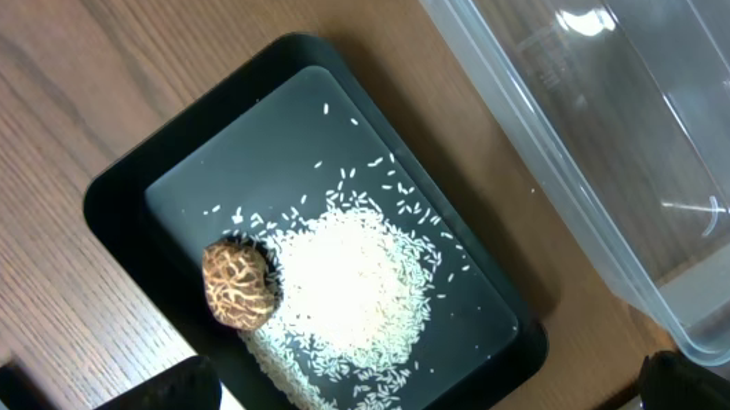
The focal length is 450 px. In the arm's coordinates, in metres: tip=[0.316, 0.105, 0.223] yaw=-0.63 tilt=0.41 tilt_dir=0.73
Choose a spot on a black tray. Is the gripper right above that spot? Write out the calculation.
Black tray: at (182, 175)
Spot straight below the gripper: (400, 248)
Error right in the picture ≈ -0.153 m
Error up in the picture ≈ 0.050 m
Picture right, in the arm's axes = (cos(yaw), sin(yaw)) = (cos(-0.63), sin(-0.63)) = (0.808, -0.589)
Picture up, in the arm's axes = (-sin(yaw), cos(yaw)) = (0.589, 0.808)
Move = error right * picture right + error up * picture up = -0.153 * (0.808, -0.589) + 0.050 * (0.589, 0.808) = (-0.094, 0.131) m
New position = tip + move = (0.316, 0.105) + (-0.094, 0.131) = (0.222, 0.236) m
Distance to move = sqrt((-0.094)^2 + 0.131^2) = 0.161 m
Lined up (within 0.02 m)? 0.161 >= 0.02, so no
